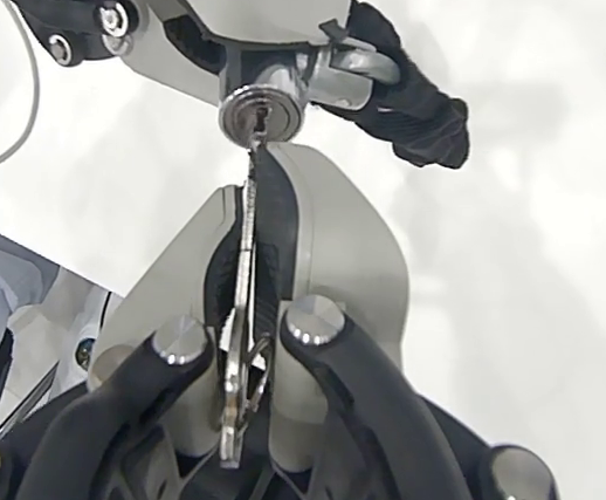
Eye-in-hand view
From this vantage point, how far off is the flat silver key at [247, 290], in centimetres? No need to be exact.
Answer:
11 cm
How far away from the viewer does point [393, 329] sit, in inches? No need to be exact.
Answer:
4 in
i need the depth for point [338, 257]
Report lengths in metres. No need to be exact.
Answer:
0.09 m
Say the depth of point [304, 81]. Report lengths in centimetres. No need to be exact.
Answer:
13 cm
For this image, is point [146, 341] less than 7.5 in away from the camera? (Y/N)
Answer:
Y
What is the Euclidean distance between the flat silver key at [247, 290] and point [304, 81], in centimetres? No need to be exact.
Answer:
5 cm
